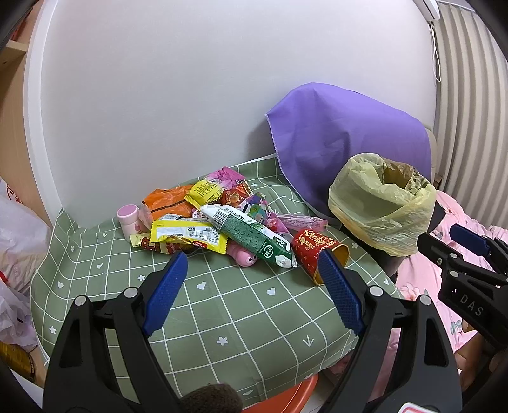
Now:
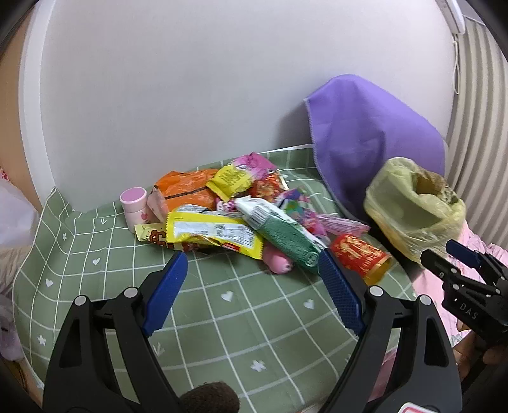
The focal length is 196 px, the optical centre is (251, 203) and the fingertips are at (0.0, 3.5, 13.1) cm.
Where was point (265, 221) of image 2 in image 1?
[225, 221]
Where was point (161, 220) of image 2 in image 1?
[149, 228]
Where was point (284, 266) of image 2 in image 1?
[247, 259]
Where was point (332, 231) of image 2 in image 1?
[294, 228]
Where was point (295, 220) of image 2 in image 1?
[257, 220]
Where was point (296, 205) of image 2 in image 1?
[258, 208]
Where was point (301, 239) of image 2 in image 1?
[258, 235]
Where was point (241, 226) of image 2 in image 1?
[208, 227]
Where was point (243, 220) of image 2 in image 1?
[210, 222]
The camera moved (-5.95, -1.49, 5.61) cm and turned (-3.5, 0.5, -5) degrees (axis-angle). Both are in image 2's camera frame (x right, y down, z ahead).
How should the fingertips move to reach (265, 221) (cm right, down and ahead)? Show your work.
In image 1: (225, 221)
Lens distortion: small
Without the rotation = (225, 221) rotated by (3.5, -0.5, 5) degrees = (222, 207)
Shift in x = 222 − 265 = -43 px
Pixels from centre = 222 − 251 = -29 px
Depth = (focal length × move right − pixels from centre × move ahead) / shift = (196 × (-5.95) − (-29) × 5.61) / (-43) = (-1166.2 − (-162.69)) / (-43) = -1003.51 / (-43) = 23.3 cm
Right of the camera = (x − centre x) × depth / focal length = (265 − 251) × 23.3 / 196 = 1.7 cm
Down from the camera = (y − centre y) × depth / focal length = (221 − 203) × 23.3 / 196 = 2.1 cm
From the fingertips = (right, down, depth) − fingertips = (1.7, 2.1, 23.3) − (0.0, 3.5, 13.1) = (1.7, -1.4, 10.2) cm
Between the fingers? no
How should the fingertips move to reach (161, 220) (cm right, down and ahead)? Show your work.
In image 1: (149, 228)
Lens distortion: too large to triangulate
Estimated depth ≈ 26.0 cm
Right of the camera ≈ -12.9 cm
Down from the camera ≈ 2.3 cm
From the fingertips = (right, down, depth) − fingertips = (-12.9, 2.3, 26.0) − (0.0, 3.5, 13.1) = (-12.9, -1.2, 12.9) cm
Between the fingers? no
